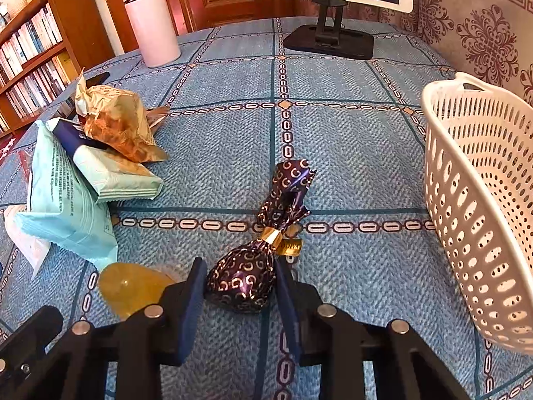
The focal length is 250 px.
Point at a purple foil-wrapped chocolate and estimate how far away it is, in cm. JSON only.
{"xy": [240, 282], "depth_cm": 10.4}
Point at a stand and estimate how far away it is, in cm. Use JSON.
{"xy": [334, 41], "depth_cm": 27.9}
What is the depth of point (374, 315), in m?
0.102
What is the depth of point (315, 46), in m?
0.291
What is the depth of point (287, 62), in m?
0.276
